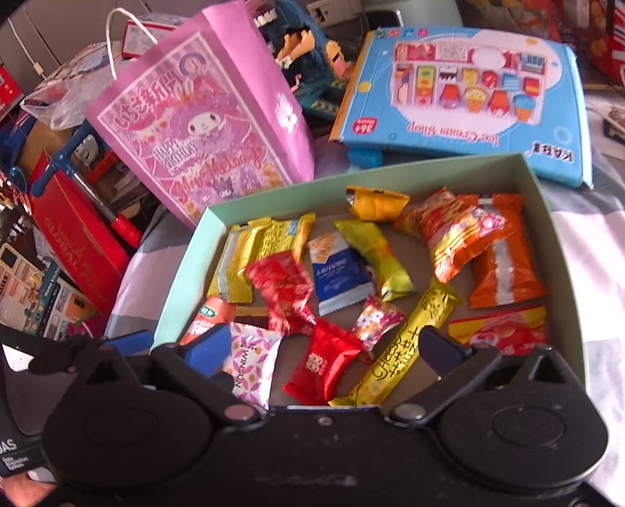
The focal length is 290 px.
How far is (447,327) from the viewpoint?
213 millimetres

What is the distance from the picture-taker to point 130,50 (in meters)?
0.516

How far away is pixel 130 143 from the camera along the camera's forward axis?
0.296 meters

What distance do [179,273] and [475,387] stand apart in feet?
1.061

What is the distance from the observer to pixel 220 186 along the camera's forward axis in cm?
37.0

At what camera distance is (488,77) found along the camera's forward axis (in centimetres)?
27.1

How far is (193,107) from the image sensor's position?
27.7cm

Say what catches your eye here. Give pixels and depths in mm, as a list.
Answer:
- pink-and-white patterned packet (250, 367): 246 mm
- small red packet (324, 361): 219 mm
- mint green box (550, 249): 175 mm
- pink birthday gift bag (203, 129): 301 mm
- blue toy box (461, 94): 287 mm

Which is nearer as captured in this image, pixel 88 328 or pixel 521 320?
pixel 521 320

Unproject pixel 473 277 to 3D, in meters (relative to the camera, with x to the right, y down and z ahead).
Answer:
(0.129, 0.016, 0.226)

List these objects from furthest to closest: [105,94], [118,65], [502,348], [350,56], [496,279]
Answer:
[350,56] → [118,65] → [105,94] → [496,279] → [502,348]

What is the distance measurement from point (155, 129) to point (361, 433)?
0.376 meters

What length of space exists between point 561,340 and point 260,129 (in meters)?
0.352

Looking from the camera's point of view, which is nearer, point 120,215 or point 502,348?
point 502,348

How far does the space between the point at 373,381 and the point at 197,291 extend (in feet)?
0.792

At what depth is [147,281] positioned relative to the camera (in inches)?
17.07

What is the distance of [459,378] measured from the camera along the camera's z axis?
0.067 m

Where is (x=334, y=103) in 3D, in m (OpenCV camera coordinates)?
(0.018, -0.258, 0.439)
